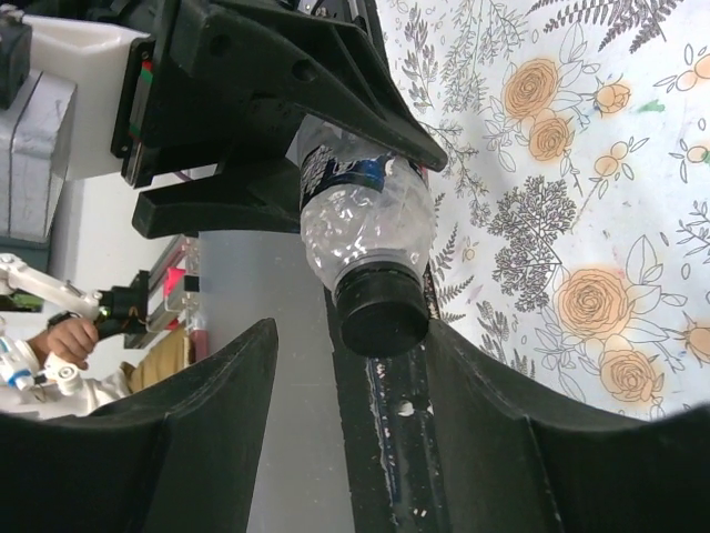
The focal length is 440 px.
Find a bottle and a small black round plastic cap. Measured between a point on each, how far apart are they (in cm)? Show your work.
Bottle: pixel (366, 199), depth ≈ 15.7 cm
Small black round plastic cap: pixel (381, 304), depth ≈ 13.5 cm
Offset in the image plane ≈ 3.6 cm
Depth offset = 15.7 − 13.5 = 2.2 cm
Total distance = √(offset in the image plane² + depth offset²) = √(3.6² + 2.2²) = 4.2 cm
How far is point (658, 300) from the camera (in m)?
0.216
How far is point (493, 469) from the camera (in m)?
0.076
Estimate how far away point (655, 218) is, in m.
0.221
